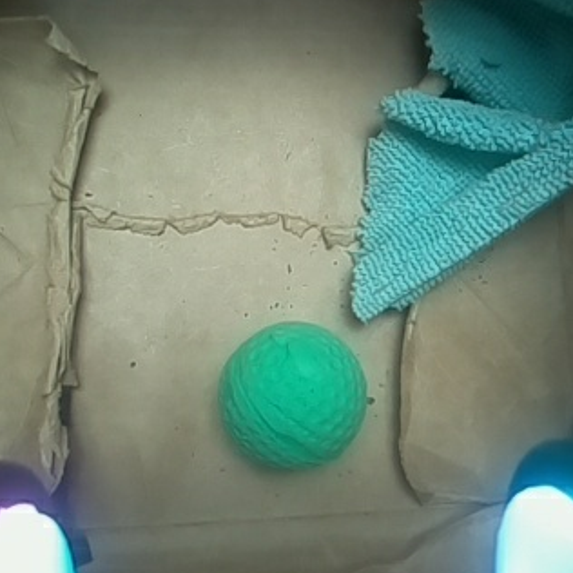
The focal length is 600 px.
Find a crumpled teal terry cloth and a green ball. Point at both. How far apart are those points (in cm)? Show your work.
Crumpled teal terry cloth: at (508, 118), depth: about 16.3 cm
Green ball: at (291, 396), depth: about 15.6 cm
Difference across the image: about 9.7 cm
Depth difference = 16.3 - 15.6 = 0.7 cm
Distance = sqrt(difference across the image^2 + depth difference^2) = sqrt(9.7^2 + 0.7^2) = 9.7 cm
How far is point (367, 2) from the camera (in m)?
0.196
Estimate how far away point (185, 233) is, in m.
0.192
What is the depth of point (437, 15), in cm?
17.8
